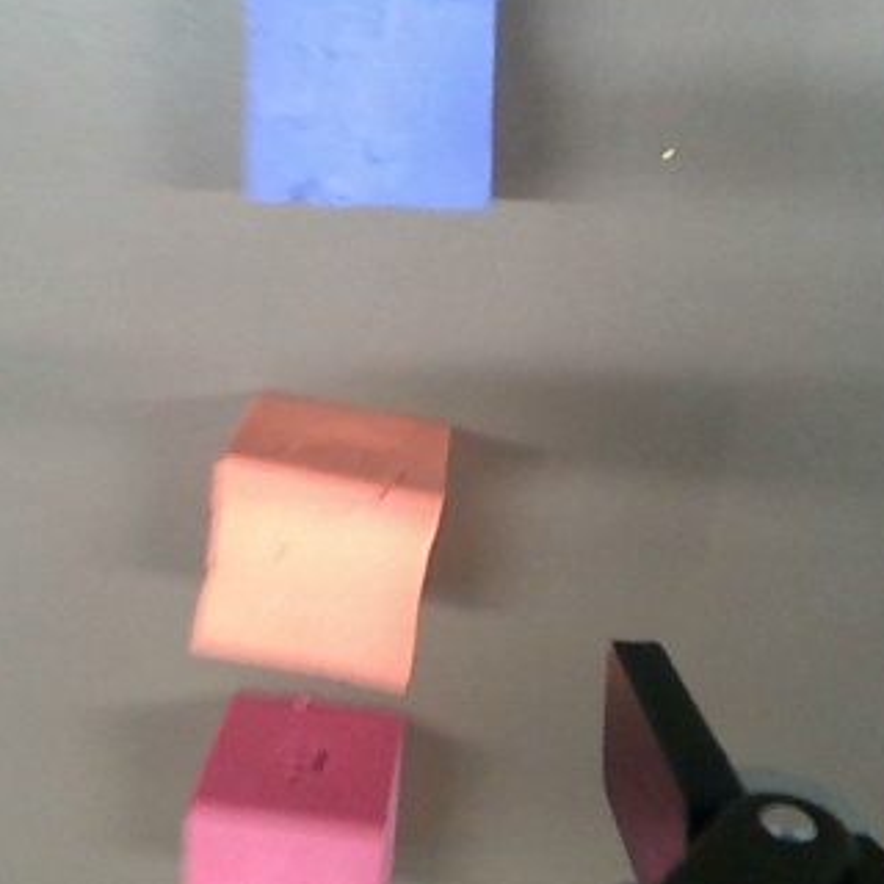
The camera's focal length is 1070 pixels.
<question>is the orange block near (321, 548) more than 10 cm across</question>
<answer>nope</answer>
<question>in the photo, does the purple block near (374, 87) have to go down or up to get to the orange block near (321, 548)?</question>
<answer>down</answer>
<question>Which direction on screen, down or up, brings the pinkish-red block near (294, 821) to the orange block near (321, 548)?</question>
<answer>up</answer>
